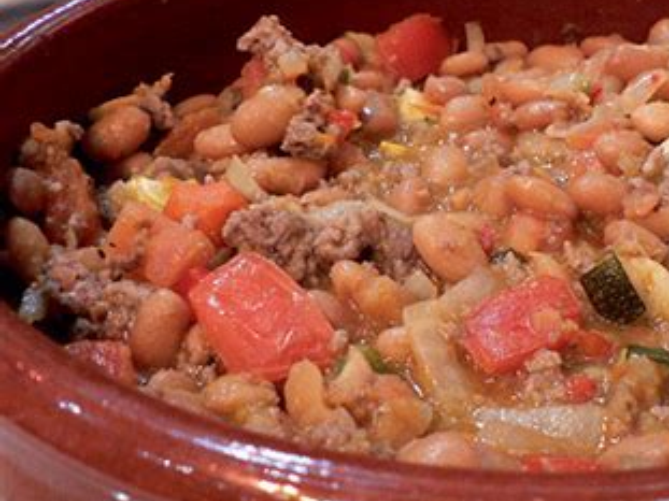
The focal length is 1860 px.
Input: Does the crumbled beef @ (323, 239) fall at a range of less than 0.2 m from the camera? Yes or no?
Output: No.
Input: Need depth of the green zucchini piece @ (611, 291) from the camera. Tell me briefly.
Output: Its depth is about 0.288 m.
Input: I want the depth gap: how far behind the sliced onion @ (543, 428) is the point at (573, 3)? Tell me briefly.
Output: 0.102 m.
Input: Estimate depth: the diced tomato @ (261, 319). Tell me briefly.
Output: The diced tomato @ (261, 319) sits about 0.276 m away.
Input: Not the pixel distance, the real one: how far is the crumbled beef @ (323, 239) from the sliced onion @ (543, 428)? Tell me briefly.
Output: Estimated: 0.053 m.
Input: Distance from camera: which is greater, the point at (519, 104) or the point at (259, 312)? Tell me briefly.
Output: The point at (519, 104) is the farther one.
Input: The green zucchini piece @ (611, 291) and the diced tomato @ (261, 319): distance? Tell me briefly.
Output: roughly 0.054 m
